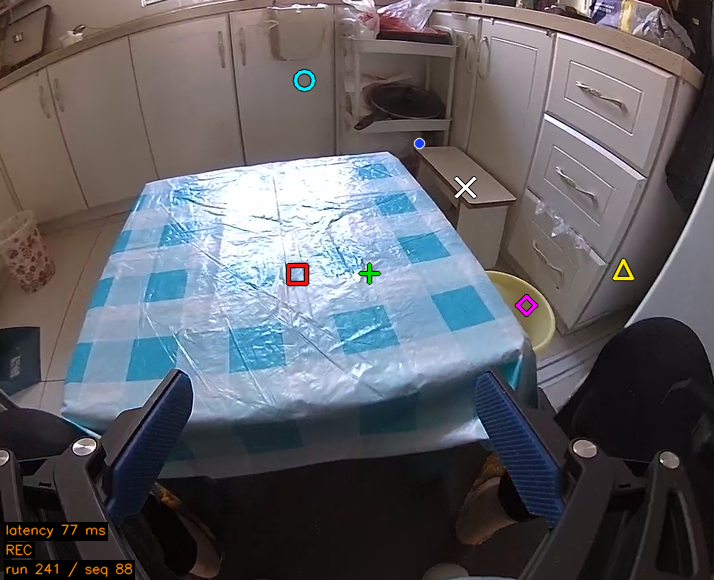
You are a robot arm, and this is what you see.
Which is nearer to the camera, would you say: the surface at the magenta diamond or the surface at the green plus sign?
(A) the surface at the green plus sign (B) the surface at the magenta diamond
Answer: A
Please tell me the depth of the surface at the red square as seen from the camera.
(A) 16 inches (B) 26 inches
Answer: A
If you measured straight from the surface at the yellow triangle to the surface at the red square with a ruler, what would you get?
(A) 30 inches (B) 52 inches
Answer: A
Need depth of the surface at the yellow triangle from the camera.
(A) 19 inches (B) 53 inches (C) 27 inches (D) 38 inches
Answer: C
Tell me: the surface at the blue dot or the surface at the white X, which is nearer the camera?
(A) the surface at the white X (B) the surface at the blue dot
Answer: A
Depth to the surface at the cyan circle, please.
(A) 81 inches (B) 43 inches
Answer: B
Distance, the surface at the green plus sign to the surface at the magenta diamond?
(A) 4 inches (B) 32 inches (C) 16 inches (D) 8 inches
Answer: C
